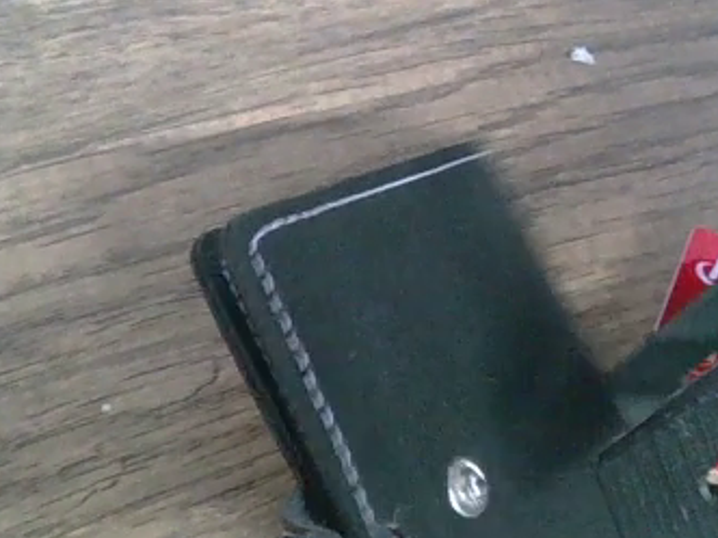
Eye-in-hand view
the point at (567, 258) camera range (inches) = 7.7
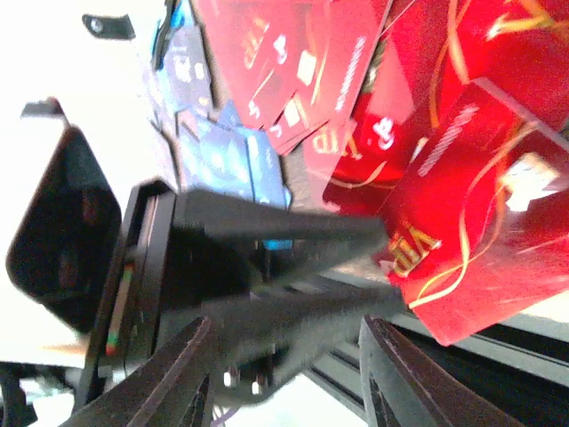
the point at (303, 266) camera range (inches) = 5.9
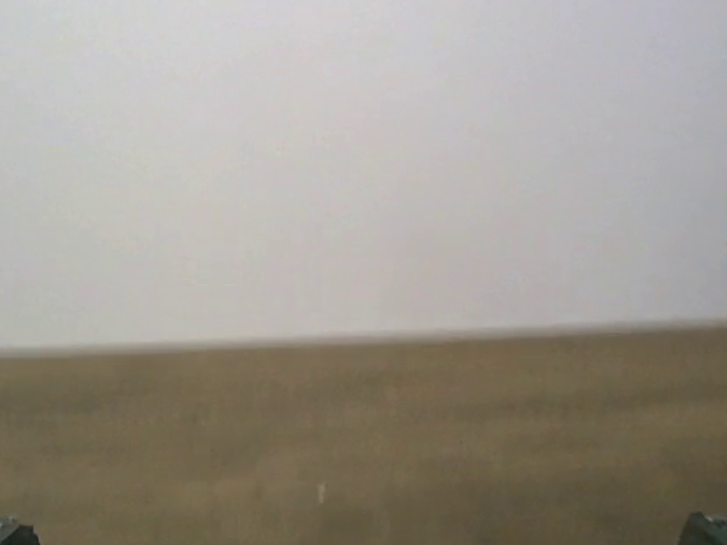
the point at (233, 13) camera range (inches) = 17.1
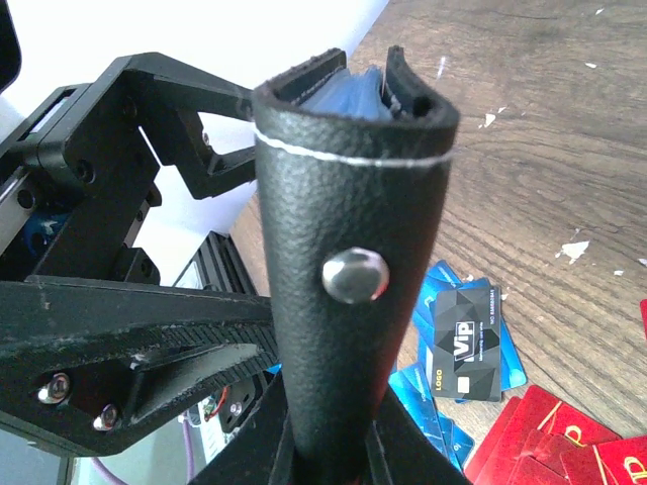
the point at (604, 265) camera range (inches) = 10.1
